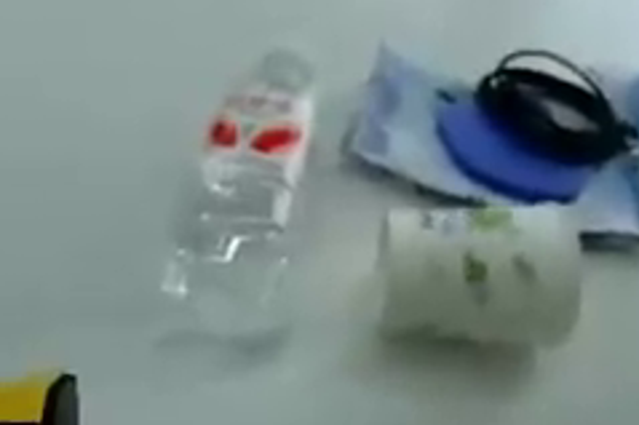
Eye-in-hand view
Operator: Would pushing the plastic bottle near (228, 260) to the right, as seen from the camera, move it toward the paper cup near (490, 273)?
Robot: yes
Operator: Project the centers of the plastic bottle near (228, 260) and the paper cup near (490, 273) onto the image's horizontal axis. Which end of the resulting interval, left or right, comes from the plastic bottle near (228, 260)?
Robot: left
